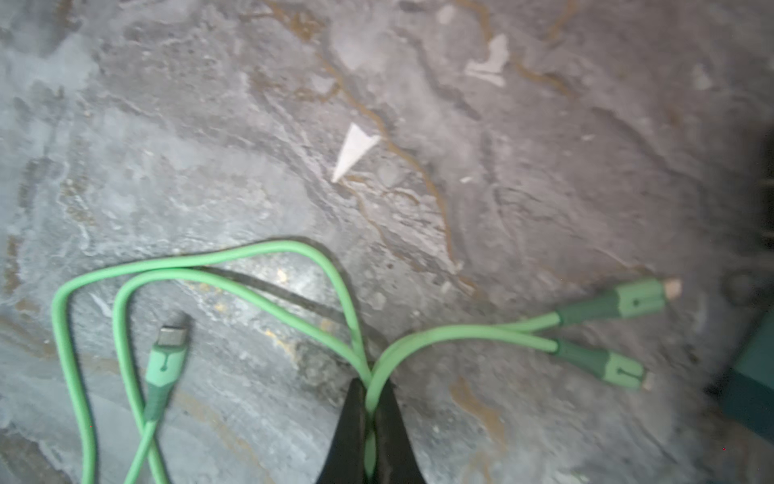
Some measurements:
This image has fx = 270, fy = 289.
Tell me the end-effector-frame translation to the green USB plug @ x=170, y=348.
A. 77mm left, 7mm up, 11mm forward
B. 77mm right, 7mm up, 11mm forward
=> A
